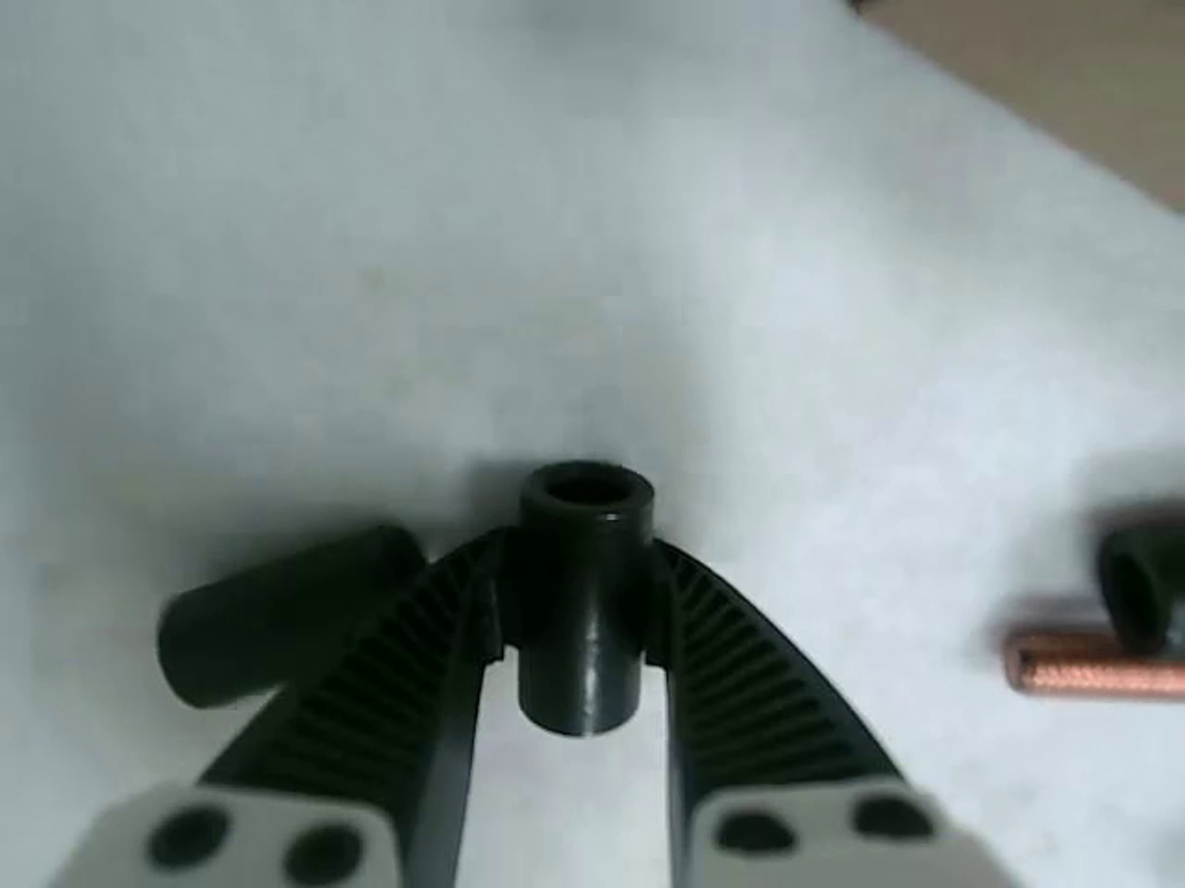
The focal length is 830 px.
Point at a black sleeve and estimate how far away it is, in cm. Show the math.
Location: (587, 620)
Endpoints: (572, 737), (584, 461)
Span in pixels = sqrt((584 - 572)^2 + (737 - 461)^2) = 276 px
Actual span ≈ 4.0 cm
Depth = focal length * actual span / span in pixels = 830 * 4.0 / 276 = 12.0 cm
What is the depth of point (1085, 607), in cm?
11.9
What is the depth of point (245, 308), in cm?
10.4
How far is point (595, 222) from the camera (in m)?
0.10
